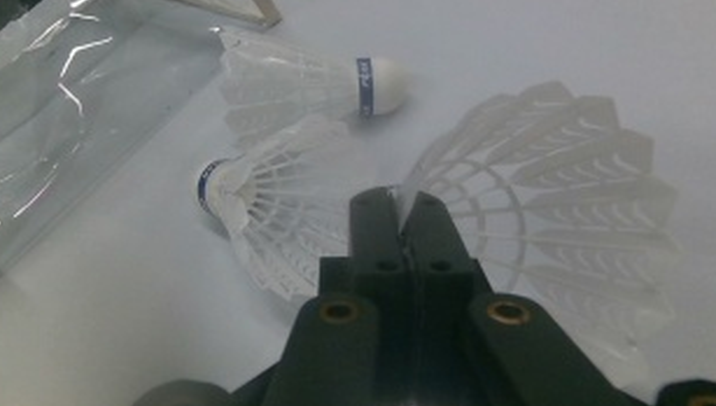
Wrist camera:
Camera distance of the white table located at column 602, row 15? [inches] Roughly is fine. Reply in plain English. The white table located at column 602, row 15 is at a depth of 9 inches.
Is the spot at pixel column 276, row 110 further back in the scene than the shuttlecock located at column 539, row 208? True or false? True.
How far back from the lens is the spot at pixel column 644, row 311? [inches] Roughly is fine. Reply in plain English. Seen from the camera, the spot at pixel column 644, row 311 lies at a depth of 4 inches.
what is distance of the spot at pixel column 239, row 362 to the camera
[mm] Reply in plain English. From where the picture was taken, the spot at pixel column 239, row 362 is about 183 millimetres away.
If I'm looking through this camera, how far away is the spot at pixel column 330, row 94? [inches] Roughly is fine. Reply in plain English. The estimated depth of the spot at pixel column 330, row 94 from the camera is 9 inches.
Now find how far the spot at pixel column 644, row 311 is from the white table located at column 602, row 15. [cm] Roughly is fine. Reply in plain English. The distance of the white table located at column 602, row 15 from the spot at pixel column 644, row 311 is about 18 centimetres.
